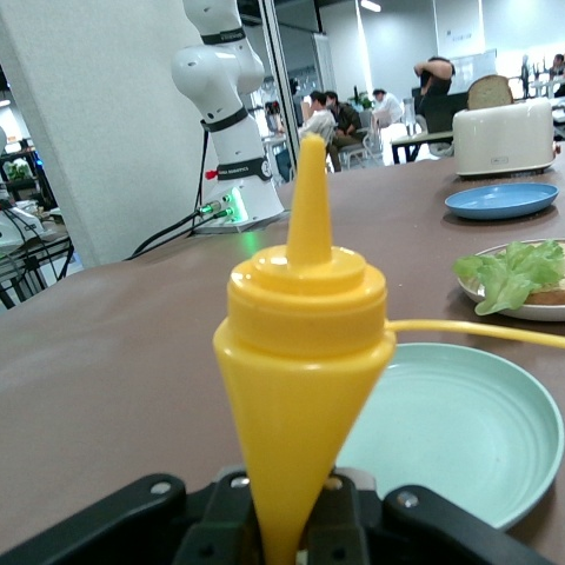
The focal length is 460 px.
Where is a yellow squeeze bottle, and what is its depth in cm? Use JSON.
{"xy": [304, 341], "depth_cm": 9.6}
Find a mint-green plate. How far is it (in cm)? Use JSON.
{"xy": [456, 423], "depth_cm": 32.2}
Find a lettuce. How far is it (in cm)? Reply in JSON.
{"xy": [510, 273], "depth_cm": 46.8}
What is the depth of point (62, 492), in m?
0.332
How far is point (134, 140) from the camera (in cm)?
117.9
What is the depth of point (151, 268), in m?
0.871
